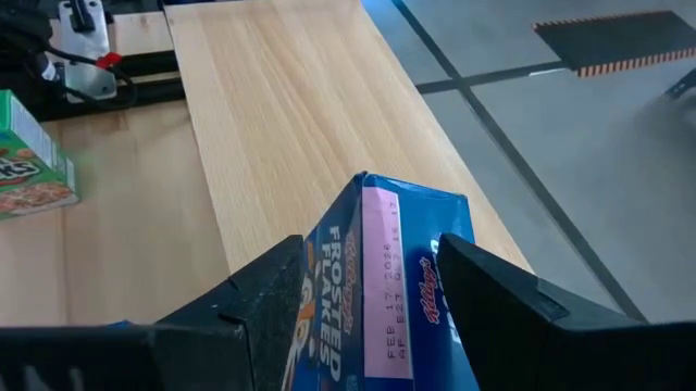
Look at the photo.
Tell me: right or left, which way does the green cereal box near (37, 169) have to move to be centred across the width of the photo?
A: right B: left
A
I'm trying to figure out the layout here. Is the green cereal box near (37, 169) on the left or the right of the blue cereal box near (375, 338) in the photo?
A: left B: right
A
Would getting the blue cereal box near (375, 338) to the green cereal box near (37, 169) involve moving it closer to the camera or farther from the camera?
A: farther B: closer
A
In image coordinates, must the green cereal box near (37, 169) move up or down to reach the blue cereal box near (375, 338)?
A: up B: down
B
